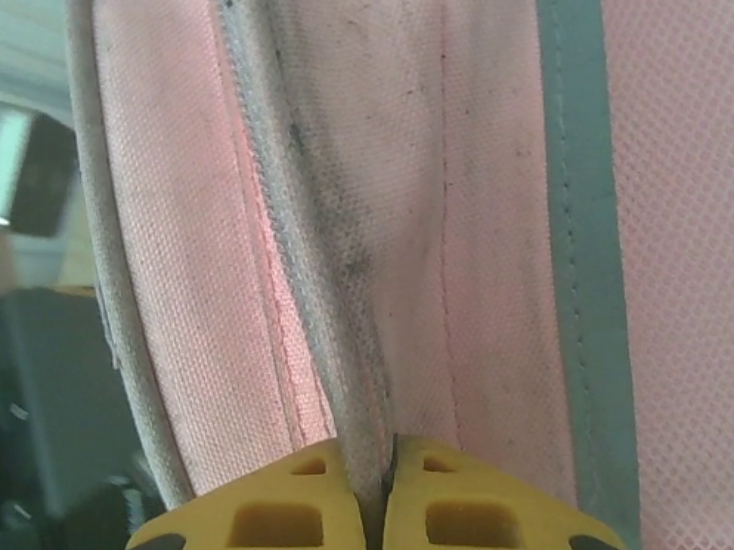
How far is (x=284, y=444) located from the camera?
107 millimetres

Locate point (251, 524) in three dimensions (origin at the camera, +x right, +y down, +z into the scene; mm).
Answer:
(-14, 31, 72)

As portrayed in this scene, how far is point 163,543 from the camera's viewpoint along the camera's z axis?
6.3 centimetres

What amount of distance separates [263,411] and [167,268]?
3.2 cm

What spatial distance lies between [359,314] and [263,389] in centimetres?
3.3

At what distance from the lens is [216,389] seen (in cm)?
10.7

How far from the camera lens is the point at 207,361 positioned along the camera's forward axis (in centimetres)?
10.7

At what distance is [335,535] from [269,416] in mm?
45

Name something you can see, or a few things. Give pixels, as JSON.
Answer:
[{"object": "pink backpack", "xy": [496, 127]}, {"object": "grey-green trim band", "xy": [576, 201]}]

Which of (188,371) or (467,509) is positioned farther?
(188,371)

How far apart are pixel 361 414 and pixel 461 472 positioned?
16mm

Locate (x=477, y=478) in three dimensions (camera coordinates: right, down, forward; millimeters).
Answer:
(15, 27, 77)

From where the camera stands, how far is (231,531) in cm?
6.6

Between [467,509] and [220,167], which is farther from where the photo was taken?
[220,167]

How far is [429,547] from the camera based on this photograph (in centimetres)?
6.2

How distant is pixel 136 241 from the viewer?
0.11 meters

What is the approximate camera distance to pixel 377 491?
3.00 inches
